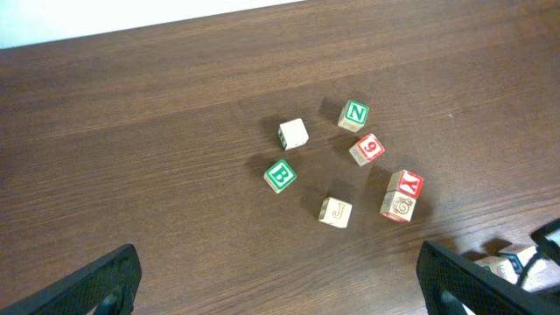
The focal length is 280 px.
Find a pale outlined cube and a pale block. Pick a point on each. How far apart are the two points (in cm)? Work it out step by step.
Pale outlined cube: pixel (353, 118), depth ≈ 39.3 cm
Pale block: pixel (335, 209), depth ≈ 35.8 cm
Gap across the image ≈ 12.3 cm
Depth gap = 39.3 − 35.8 = 3.5 cm
Straight-line distance = √(gap across the image² + depth gap²) = √(12.3² + 3.5²) = 12.8 cm
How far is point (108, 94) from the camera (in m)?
0.40
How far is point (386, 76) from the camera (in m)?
0.45
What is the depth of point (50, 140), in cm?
37.2
